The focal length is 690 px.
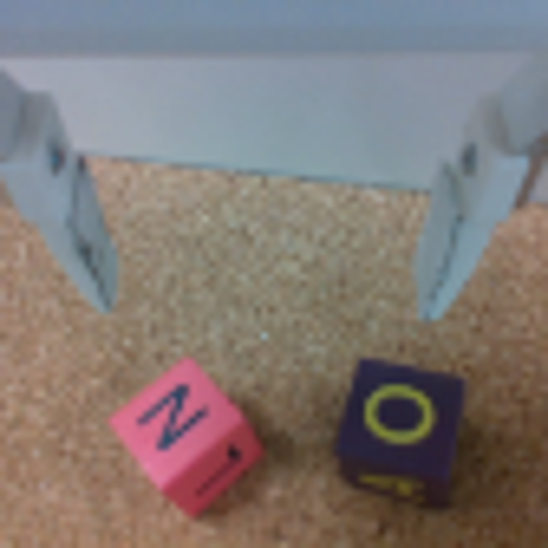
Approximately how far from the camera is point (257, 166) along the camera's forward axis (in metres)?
0.32

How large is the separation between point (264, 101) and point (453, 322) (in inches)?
5.05

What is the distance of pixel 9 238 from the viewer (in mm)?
322

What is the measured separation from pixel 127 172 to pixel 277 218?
0.265ft

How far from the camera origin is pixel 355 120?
297 mm

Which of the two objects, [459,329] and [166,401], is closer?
[166,401]

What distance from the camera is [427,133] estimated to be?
29.1 cm

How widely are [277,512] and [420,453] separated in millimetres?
59

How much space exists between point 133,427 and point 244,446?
0.125 ft

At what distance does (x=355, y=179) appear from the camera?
0.31 m

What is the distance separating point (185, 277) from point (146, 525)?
10.2cm

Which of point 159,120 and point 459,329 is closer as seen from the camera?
point 459,329

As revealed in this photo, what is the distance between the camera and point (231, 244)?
30.1 cm

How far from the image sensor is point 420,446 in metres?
0.21

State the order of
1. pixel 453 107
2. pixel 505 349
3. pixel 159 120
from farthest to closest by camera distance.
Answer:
pixel 159 120 > pixel 453 107 > pixel 505 349

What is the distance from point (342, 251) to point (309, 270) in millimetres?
16

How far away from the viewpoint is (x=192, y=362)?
0.774ft

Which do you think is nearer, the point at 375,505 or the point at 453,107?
the point at 375,505

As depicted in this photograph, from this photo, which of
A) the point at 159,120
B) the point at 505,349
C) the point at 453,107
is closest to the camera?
the point at 505,349

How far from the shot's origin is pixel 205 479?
0.753 ft

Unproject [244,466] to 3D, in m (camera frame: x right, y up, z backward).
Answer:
(-0.013, -0.068, -0.244)

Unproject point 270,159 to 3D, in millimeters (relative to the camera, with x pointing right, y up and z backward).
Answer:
(-5, 53, -318)

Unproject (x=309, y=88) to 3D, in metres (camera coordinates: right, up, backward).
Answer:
(0.013, 0.081, -0.297)
